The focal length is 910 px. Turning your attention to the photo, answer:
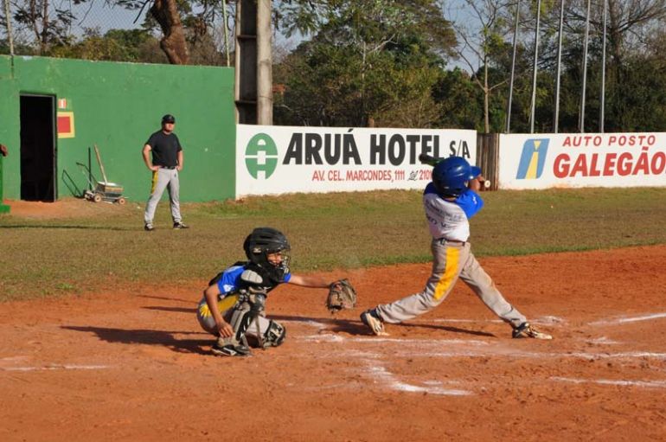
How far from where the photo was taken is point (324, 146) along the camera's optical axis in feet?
80.6

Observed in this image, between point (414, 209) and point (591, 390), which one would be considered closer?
point (591, 390)

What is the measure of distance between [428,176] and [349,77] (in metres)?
10.0

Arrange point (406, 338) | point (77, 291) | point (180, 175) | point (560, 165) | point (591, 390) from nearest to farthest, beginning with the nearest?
point (591, 390) → point (406, 338) → point (77, 291) → point (180, 175) → point (560, 165)

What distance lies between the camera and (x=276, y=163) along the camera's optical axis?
23609mm

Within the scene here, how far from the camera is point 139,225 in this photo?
1773 cm

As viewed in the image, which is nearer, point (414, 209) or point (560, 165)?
point (414, 209)

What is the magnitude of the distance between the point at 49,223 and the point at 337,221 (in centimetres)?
591

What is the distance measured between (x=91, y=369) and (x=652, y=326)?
5.05m

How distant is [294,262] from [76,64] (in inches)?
411

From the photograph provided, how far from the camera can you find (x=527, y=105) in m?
45.5

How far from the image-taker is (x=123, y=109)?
21297mm

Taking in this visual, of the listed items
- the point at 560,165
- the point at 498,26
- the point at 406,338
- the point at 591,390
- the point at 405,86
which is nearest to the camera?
the point at 591,390

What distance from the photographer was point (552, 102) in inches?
1756

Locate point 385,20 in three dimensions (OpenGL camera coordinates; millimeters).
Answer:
(2216, 8498, -38688)

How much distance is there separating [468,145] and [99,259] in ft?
57.7

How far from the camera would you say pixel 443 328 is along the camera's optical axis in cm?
839

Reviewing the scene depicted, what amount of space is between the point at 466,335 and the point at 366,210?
15198 millimetres

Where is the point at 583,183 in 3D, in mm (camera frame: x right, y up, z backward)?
(8227, 1222, -30016)

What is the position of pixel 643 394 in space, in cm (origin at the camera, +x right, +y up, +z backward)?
(208, -116, -612)

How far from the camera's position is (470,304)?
970 cm

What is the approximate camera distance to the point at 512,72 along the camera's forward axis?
34312 mm
